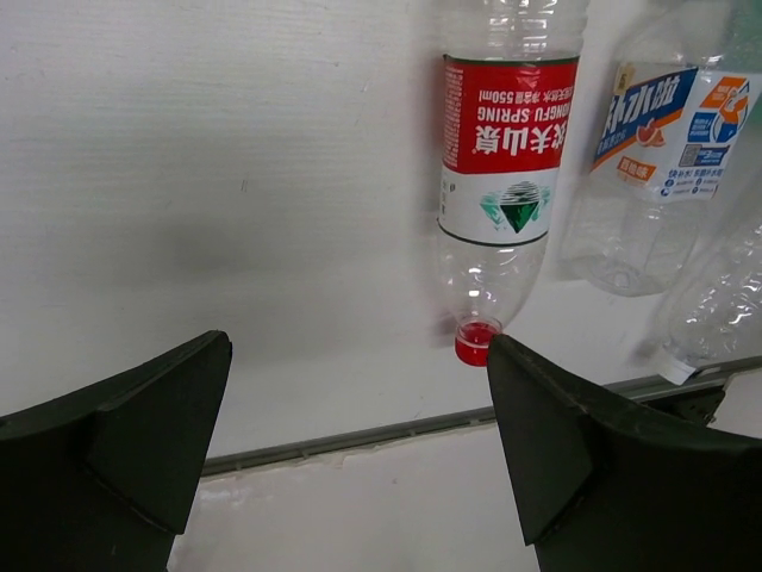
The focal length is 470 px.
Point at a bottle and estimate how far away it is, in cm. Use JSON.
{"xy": [512, 50], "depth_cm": 21.8}
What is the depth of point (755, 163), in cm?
36.9
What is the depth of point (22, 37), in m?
0.19
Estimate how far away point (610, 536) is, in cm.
7.2
